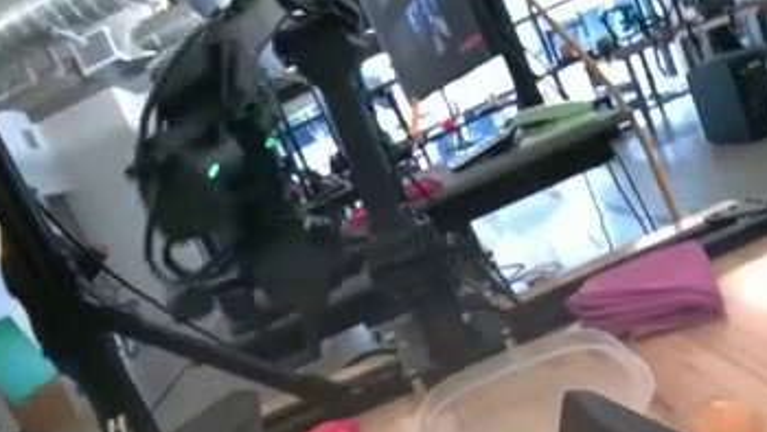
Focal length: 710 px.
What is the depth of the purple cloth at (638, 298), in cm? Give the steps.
True span ~ 12.5 cm
Opposite edges: (579, 317), (715, 276)
Apparent span = sqrt((715 - 579)**2 + (317 - 276)**2) = 142 px
Distance = focal length * true span / apparent span = 710 * 12.5 / 142 = 62.5 cm
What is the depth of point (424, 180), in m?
1.151
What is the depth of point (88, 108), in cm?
498.0
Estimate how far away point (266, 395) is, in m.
0.882
